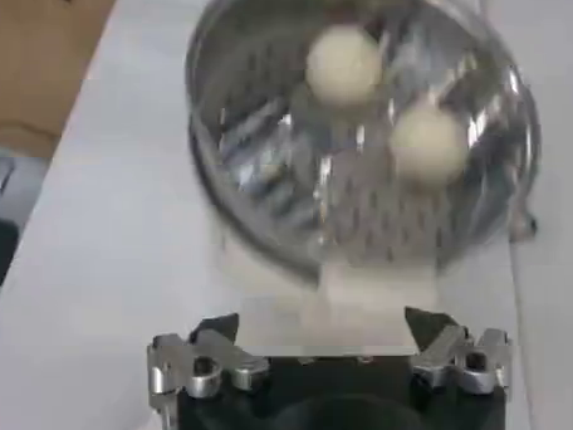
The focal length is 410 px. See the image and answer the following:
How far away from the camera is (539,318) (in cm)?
49.7

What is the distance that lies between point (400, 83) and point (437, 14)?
0.073 metres

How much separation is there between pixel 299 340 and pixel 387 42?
33.8cm

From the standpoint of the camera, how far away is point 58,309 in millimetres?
433

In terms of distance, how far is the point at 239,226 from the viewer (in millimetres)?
328

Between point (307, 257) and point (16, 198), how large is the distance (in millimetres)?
960

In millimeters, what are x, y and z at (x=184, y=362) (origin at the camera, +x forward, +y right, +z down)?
(130, -32, 46)

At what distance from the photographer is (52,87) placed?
4.503 ft

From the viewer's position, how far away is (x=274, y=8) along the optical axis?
0.404 metres

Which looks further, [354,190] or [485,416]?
[354,190]

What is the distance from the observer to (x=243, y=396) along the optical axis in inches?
4.68

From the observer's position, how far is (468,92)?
0.391 metres

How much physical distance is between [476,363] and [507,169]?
0.255 m

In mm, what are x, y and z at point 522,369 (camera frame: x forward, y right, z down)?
(469, 281, 183)

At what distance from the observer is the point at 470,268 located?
0.514m

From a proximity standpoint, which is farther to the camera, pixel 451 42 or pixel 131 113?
pixel 131 113

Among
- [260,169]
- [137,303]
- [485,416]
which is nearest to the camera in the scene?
[485,416]

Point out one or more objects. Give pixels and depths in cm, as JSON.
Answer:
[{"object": "steamer", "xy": [267, 172], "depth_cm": 36.7}]
